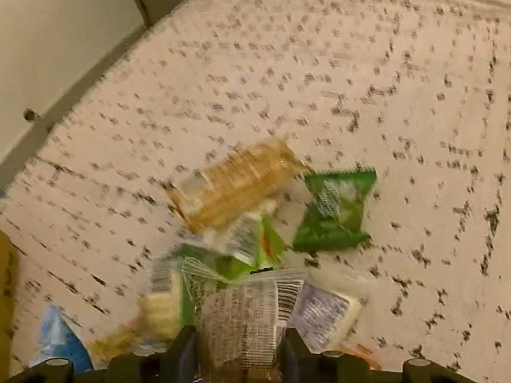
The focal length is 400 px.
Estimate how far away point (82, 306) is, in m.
0.301
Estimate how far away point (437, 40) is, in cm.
33.9
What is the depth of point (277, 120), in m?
0.345
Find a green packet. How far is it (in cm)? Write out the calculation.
Location: (337, 208)
Edge pixels: (330, 251), (338, 171)
Size in the image = √((338 − 330)² + (251 − 171)²) = 80 px
Physical size ≈ 5.3 cm
Distance from the camera = focal length × physical size ÷ size in the image = 400 × 5.3 ÷ 80 = 26.5 cm
